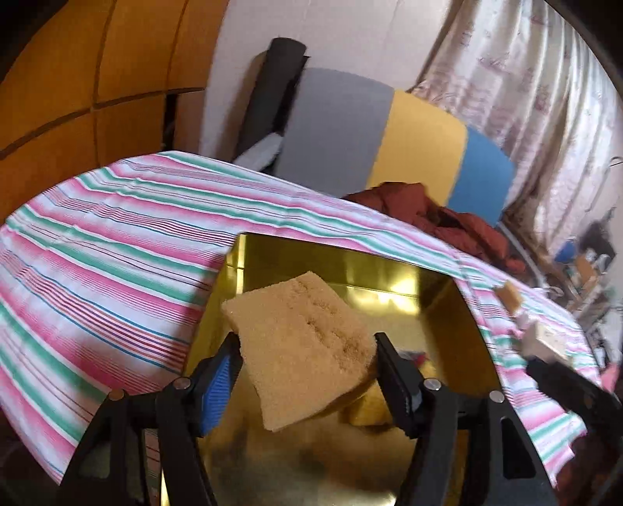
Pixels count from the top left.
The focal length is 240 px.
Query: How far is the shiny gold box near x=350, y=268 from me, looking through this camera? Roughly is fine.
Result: 27 cm.
